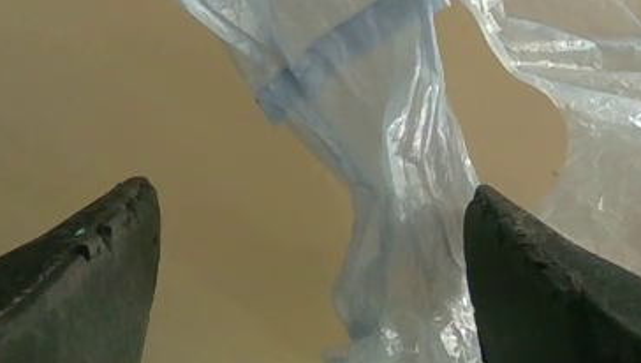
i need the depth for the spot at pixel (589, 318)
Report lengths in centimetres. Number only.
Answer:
8.2
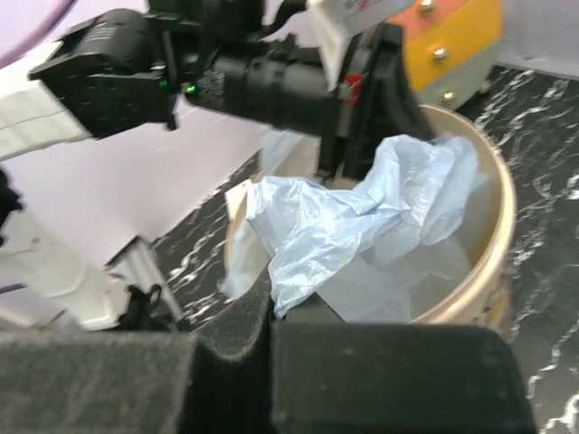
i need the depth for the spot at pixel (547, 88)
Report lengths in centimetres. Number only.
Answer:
59.9
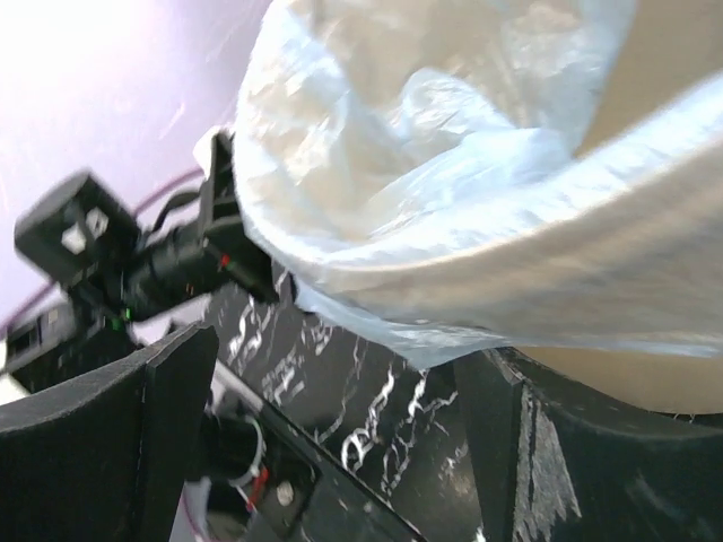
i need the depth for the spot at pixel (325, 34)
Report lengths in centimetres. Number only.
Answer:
23.2
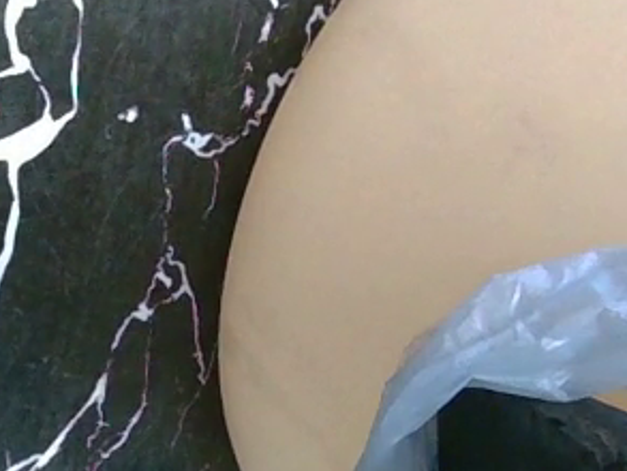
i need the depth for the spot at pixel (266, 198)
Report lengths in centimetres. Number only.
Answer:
19.5
